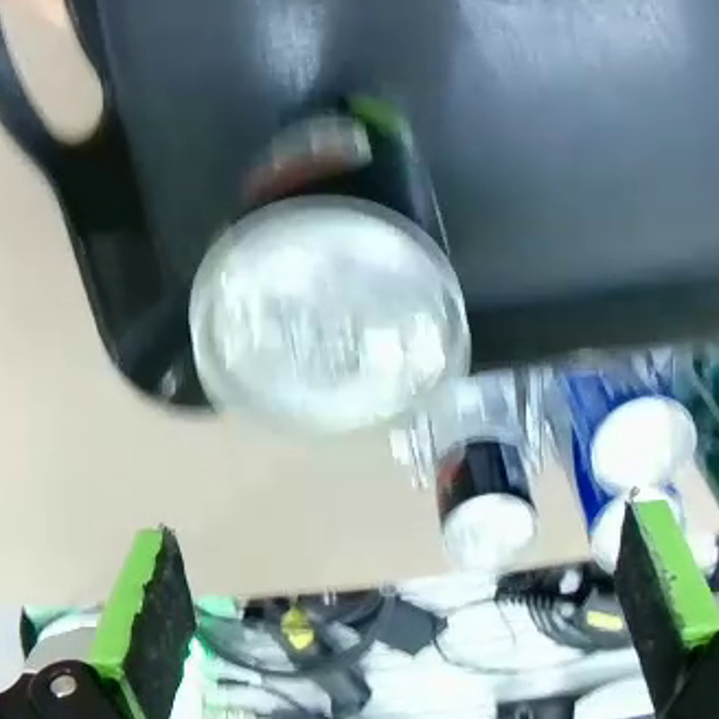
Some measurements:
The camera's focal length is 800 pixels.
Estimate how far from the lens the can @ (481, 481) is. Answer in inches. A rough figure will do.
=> About 16 in.
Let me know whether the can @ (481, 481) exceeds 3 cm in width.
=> Yes.
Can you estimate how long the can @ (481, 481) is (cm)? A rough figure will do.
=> About 7 cm.
